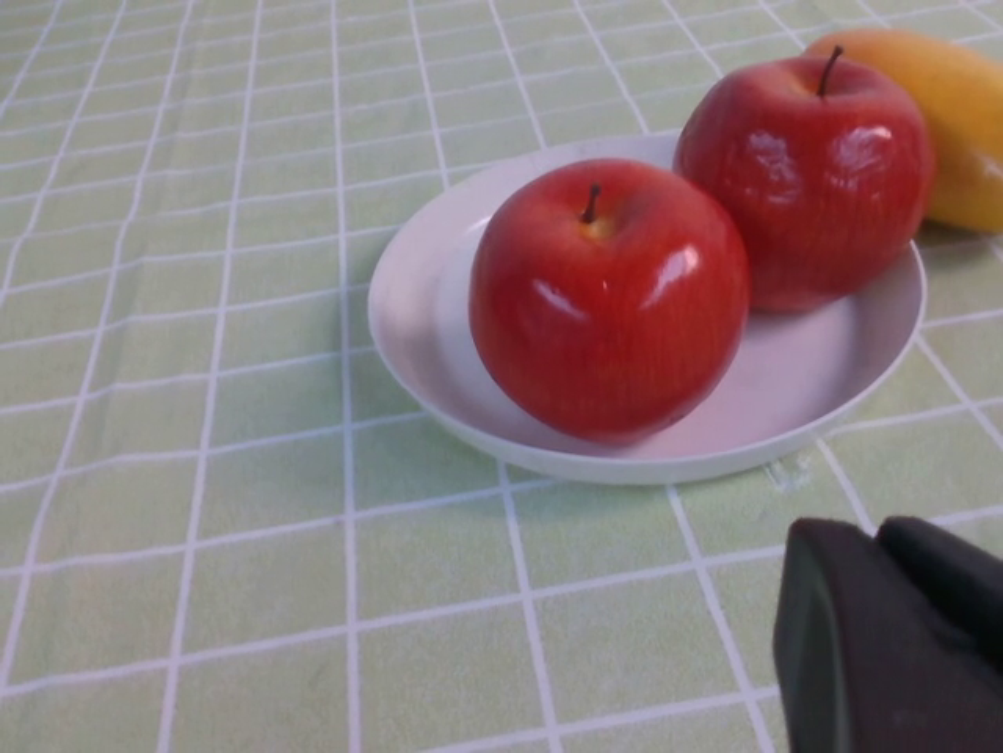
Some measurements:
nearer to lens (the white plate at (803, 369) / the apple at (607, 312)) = the apple
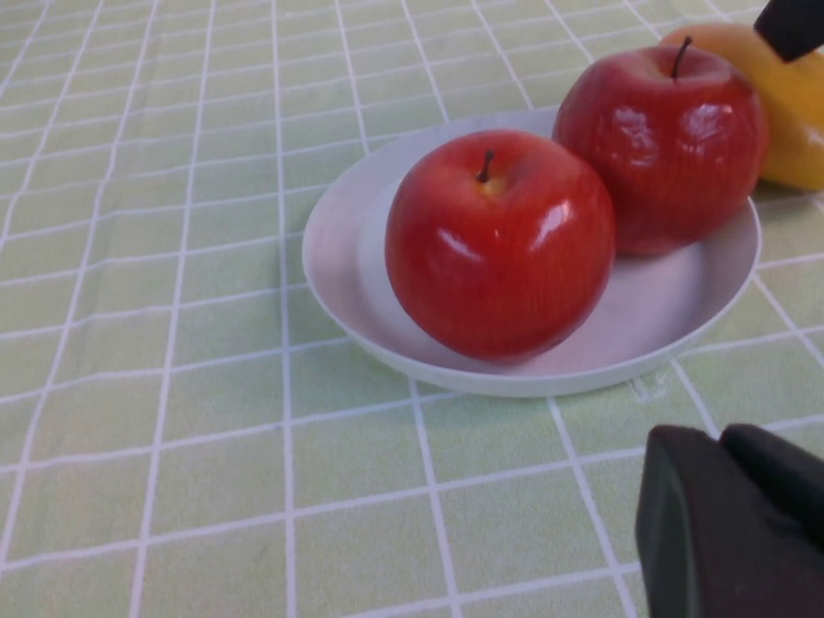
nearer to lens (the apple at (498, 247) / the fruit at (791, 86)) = the apple
